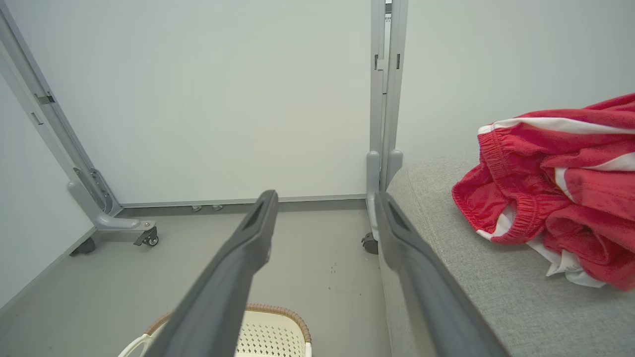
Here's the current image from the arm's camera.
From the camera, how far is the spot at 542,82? 0.608 m from the camera.
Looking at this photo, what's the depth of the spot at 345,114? It's about 0.691 m away.
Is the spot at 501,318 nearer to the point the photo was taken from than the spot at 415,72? yes
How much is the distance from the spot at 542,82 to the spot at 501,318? They're about 0.695 m apart.
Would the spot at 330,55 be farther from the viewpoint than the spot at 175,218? no
